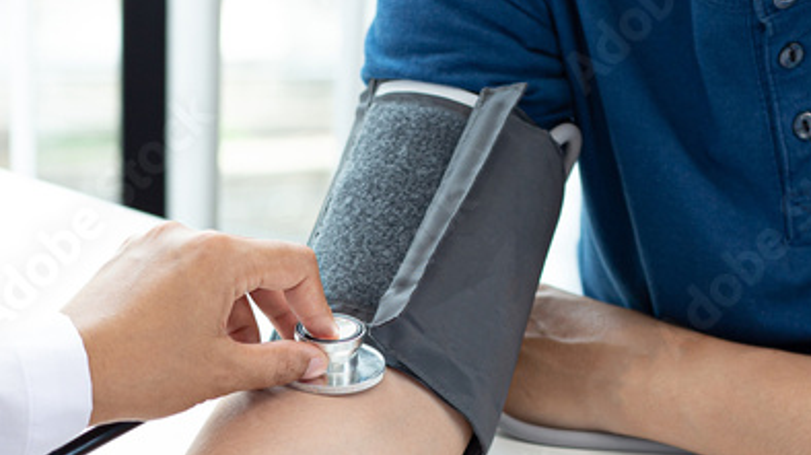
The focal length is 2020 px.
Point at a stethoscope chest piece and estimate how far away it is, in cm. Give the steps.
Pixel: (344, 359)
Edge pixels: (340, 394), (348, 316)
Apparent size = √((348 - 340)² + (394 - 316)²) = 78 px
Real size ≈ 3.4 cm
Depth = focal length × real size / apparent size = 2020 × 3.4 / 78 = 88.1 cm
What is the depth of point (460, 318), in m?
0.892
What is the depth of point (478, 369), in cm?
89.3
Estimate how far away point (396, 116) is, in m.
0.937
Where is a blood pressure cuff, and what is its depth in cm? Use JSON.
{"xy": [443, 237], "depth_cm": 89.8}
